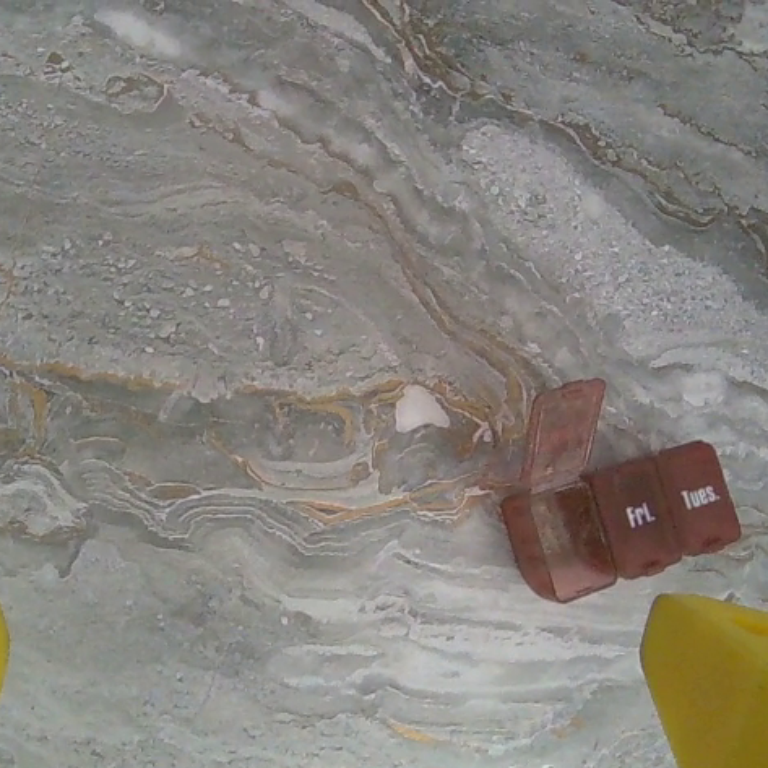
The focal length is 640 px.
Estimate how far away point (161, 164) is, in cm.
23.5
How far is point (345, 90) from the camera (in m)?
0.260
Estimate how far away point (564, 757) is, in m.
0.228
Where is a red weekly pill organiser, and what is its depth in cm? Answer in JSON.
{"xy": [625, 520], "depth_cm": 22.6}
